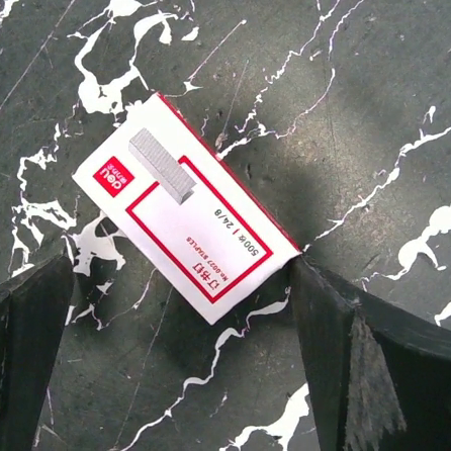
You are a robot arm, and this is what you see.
Counting only the direction the gripper points, the silvery-grey strip at pixel column 149, row 152 is ahead of the jaw tips by 24 millimeters.
The small red-and-white cardboard box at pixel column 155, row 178 lies ahead of the gripper tips, along the gripper axis, by 18 millimeters.
Relative to the jaws, the side-to-side position of the small red-and-white cardboard box is 7 millimeters to the left.
The left-right offset of the silvery-grey strip at pixel column 149, row 152 with respect to the end effector is 9 millimeters to the left.
